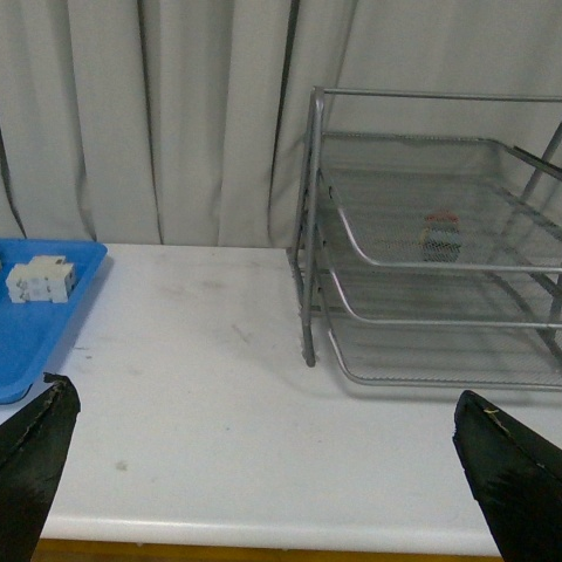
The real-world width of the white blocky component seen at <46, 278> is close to 3.3 in.
